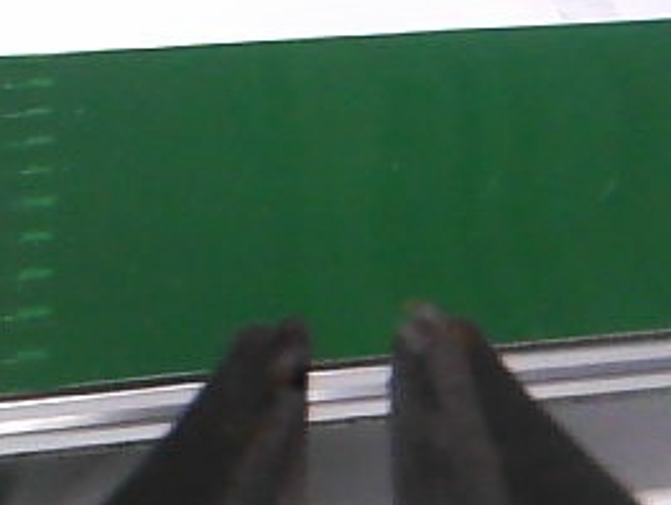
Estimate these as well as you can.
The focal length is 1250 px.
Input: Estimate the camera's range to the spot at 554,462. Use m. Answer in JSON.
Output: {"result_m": 0.090}
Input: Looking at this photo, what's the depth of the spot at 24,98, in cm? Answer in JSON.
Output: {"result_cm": 40.8}
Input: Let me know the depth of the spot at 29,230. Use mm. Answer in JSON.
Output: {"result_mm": 364}
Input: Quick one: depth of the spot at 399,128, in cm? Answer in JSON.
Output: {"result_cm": 40.6}
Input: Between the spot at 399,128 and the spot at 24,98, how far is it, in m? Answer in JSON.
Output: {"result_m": 0.123}
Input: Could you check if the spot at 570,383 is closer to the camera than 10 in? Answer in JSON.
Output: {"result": false}
